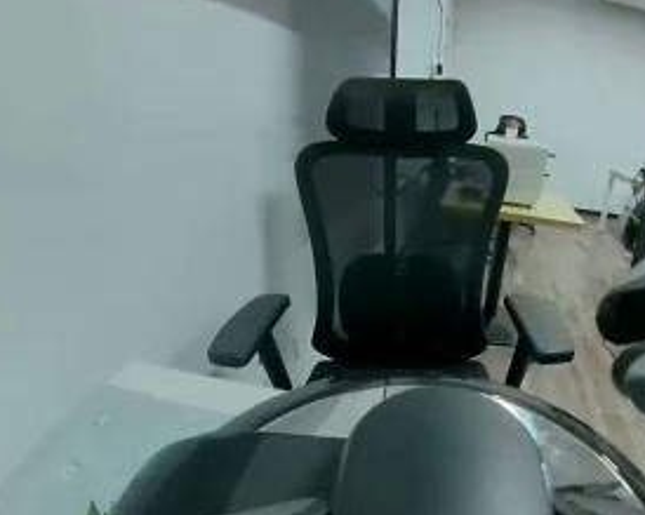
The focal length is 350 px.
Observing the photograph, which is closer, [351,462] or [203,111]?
[351,462]

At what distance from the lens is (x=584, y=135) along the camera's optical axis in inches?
138.33

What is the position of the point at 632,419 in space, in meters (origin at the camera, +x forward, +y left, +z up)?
(0.965, -1.226, -0.636)

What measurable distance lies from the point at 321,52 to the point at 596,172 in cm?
401.5

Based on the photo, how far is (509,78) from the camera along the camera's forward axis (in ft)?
12.35

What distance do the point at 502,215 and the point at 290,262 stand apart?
85.4cm

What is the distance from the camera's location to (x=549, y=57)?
353.9 centimetres

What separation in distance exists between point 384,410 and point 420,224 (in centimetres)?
79.6

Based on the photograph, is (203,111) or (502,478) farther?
(203,111)

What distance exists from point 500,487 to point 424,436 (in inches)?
1.11

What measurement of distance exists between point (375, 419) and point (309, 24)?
130.7 centimetres

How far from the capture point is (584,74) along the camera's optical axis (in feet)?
11.16

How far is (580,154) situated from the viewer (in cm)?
356.9

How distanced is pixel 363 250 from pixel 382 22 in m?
1.14

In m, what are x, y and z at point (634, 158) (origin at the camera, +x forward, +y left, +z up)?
(3.301, -3.685, 1.449)

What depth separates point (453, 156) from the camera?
2.704 ft

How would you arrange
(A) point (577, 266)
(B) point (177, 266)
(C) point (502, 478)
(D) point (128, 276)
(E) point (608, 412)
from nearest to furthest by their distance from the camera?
1. (C) point (502, 478)
2. (D) point (128, 276)
3. (B) point (177, 266)
4. (E) point (608, 412)
5. (A) point (577, 266)

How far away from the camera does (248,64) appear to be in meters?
0.88

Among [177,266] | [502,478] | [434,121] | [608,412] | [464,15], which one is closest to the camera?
[502,478]

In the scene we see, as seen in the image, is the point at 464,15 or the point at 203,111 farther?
the point at 464,15

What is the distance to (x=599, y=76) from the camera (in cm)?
333.5

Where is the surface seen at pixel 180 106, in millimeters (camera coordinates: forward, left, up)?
(703, 282, 291)

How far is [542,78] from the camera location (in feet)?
11.84
